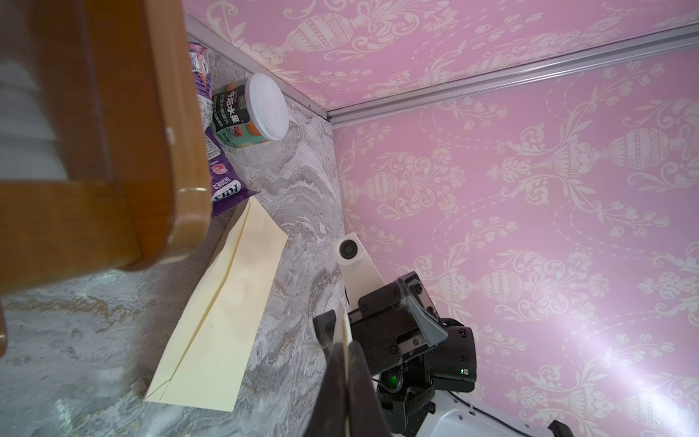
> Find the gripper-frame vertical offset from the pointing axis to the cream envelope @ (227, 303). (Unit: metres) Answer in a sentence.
The gripper's vertical error to the cream envelope @ (227, 303), expressed in its own frame, is 0.123 metres down.
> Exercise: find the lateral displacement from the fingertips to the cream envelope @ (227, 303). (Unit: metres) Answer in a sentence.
Taken left-right from the claw, the cream envelope @ (227, 303) is located 0.136 metres to the left.
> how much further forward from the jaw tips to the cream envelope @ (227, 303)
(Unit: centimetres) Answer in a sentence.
Only counting the approach direction, the cream envelope @ (227, 303) is forward of the fingertip plane by 14.5 centimetres.
